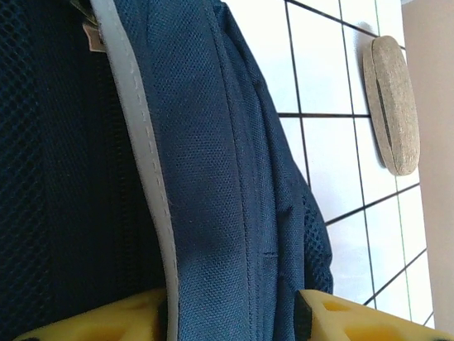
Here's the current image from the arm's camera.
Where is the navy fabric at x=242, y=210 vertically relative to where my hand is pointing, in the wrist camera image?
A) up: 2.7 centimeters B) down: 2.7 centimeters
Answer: A)
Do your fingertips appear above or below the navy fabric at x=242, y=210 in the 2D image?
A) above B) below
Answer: B)
